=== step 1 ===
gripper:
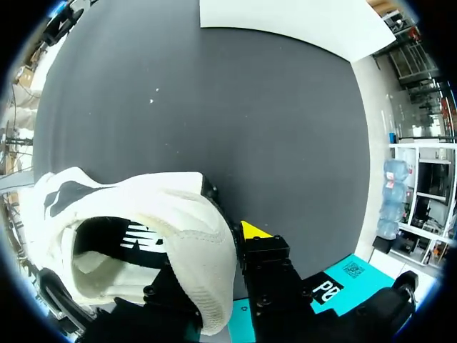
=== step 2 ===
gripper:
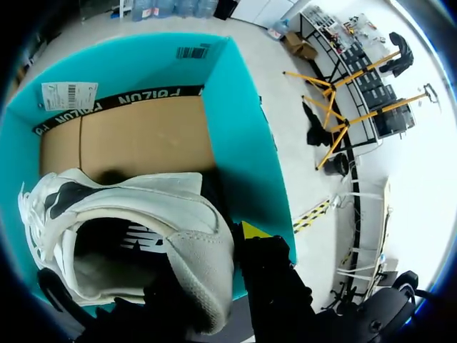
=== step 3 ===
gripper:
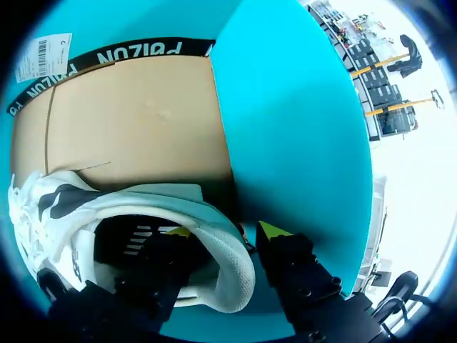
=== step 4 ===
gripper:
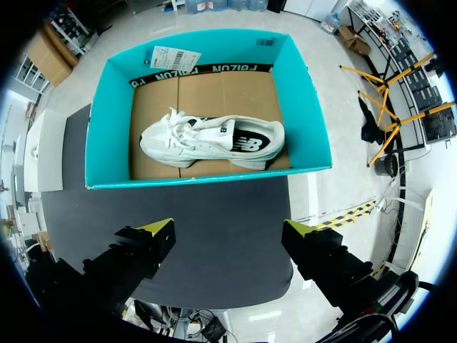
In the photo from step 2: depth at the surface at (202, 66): 18.8 centimeters
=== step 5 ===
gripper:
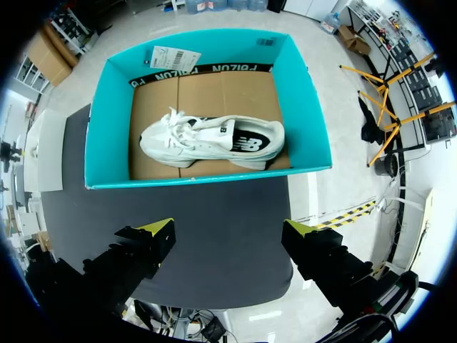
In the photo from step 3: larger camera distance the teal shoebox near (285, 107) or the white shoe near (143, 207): the teal shoebox
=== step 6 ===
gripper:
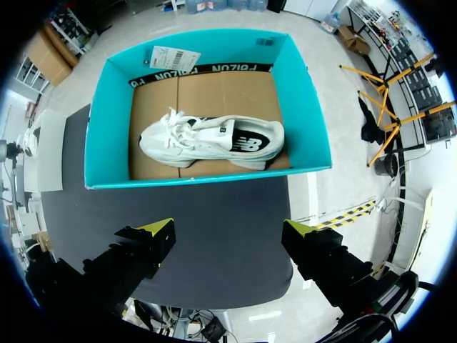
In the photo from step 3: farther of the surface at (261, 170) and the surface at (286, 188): the surface at (261, 170)
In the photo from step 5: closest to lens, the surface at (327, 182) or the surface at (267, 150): the surface at (267, 150)
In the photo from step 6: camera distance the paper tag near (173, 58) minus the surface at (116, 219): -5.6 centimeters
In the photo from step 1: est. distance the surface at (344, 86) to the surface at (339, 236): 26.4 centimeters
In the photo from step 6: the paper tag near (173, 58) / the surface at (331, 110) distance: 151.3 centimeters
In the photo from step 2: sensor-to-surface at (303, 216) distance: 136.7 centimeters
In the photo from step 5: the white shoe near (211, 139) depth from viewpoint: 23.3 centimeters
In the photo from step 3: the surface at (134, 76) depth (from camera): 13.6 centimeters
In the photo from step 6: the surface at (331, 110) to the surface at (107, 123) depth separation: 95.0 centimeters
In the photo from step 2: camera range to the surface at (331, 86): 137.0 centimeters
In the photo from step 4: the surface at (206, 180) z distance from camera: 17.8 centimeters
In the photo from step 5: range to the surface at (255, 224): 33.0 centimeters
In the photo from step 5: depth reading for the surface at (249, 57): 28.9 centimeters
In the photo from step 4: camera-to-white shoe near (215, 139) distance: 23.1 centimeters
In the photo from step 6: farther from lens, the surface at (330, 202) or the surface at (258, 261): the surface at (330, 202)
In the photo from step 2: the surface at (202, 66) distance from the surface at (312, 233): 178.2 centimeters
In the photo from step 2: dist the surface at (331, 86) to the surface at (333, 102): 70.2 centimeters
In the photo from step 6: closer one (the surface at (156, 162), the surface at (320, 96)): the surface at (156, 162)
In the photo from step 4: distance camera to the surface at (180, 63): 28.6 centimeters
